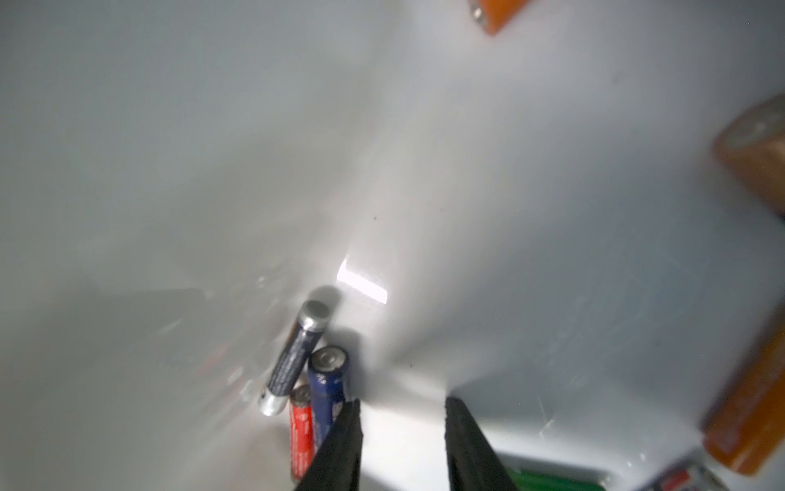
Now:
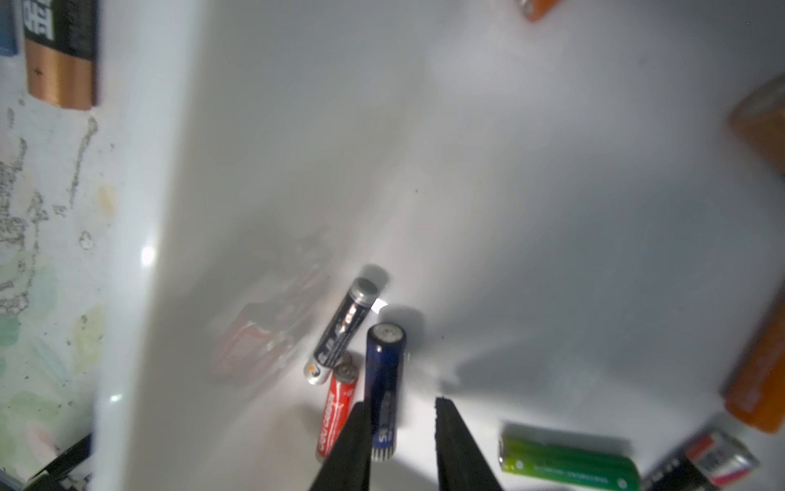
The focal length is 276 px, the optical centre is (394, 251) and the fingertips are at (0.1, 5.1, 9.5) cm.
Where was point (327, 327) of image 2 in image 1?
[278, 356]
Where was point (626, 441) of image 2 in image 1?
[601, 471]
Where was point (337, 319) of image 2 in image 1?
[287, 347]
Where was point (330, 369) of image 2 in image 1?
[286, 397]
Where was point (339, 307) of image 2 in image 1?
[290, 334]
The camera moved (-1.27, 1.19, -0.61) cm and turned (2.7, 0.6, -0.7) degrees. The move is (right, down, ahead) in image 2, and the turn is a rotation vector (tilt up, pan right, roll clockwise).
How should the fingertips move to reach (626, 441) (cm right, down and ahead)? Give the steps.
In image 1: (601, 471)
Lens distortion: small
With the camera's turn undone = (601, 471) rotated by (-2.7, -0.6, 0.7) degrees = (602, 494)
Parallax in y = 494 - 441 = 53 px
Pixels from centre = 494 - 251 = 243 px
Depth = (focal length * move down - pixels from centre * move ahead) / parallax = (276 * 1.19 - 243 * (-0.61)) / 53 = (328.44 - (-148.23)) / 53 = 476.67 / 53 = 9.0 cm
Right of the camera ~ 7.6 cm
Down from the camera ~ 5.8 cm
From the fingertips = (right, down, depth) - fingertips = (7.6, 5.8, 9.0) - (0.1, 5.1, 9.5) = (7.5, 0.7, -0.5) cm
Between the fingers? no
